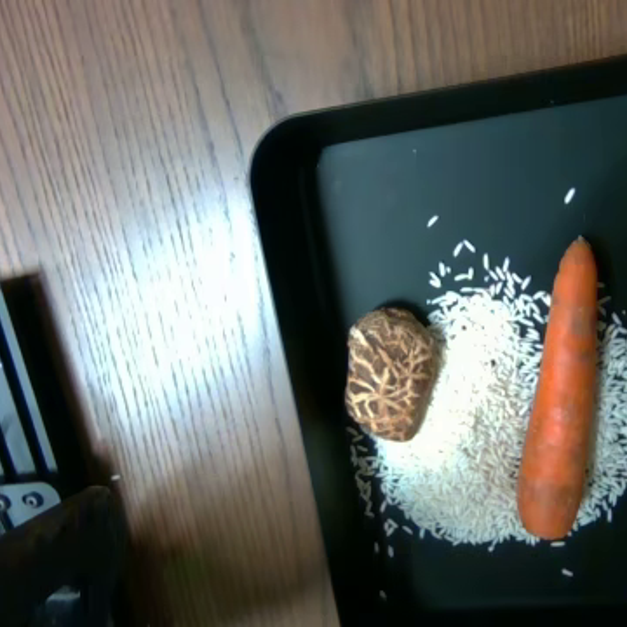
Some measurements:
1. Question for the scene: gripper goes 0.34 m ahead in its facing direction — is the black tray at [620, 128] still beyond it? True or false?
False.
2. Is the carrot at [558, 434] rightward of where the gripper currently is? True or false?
True.
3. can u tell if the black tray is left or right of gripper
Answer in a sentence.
I'd say right.
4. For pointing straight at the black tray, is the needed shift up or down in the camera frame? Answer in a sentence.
Move the hand up.
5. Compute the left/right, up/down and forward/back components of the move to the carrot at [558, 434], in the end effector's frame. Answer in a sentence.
Move 0.074 m right, 0.084 m down and 0.129 m forward.
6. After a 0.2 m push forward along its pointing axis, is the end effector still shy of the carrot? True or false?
False.
